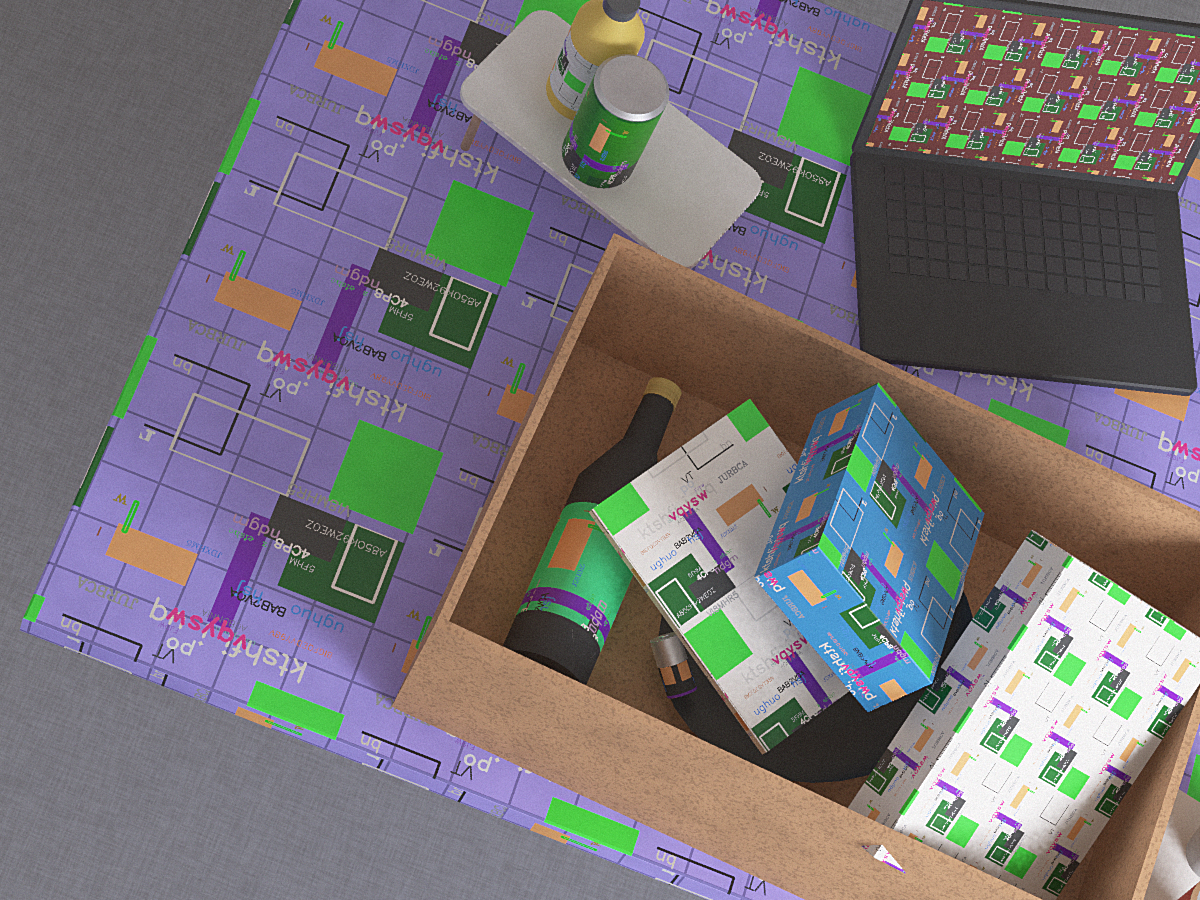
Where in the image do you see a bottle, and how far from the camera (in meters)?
(584,556), 2.884 meters

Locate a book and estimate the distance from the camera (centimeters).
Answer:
(711, 565), 285.5 centimeters

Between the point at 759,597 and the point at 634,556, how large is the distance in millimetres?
109

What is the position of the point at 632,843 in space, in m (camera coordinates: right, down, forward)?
(0.027, 0.322, 2.868)

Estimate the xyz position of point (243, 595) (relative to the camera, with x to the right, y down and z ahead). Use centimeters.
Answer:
(-29.3, 12.0, 287.8)

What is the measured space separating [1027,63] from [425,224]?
56.2cm

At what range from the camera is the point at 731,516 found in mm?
2867

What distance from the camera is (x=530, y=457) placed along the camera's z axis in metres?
3.00

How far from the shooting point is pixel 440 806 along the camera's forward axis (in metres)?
3.80

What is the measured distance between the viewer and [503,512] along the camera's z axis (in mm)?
2968

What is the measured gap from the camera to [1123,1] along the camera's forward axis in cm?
452.4

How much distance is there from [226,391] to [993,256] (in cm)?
72.8

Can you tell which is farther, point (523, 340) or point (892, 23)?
point (892, 23)

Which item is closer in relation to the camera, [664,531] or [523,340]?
[664,531]

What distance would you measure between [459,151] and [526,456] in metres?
0.30

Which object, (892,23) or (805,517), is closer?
(805,517)

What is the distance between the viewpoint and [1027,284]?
10.483 ft

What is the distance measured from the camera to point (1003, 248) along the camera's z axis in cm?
320.6

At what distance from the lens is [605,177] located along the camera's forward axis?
119.01 inches
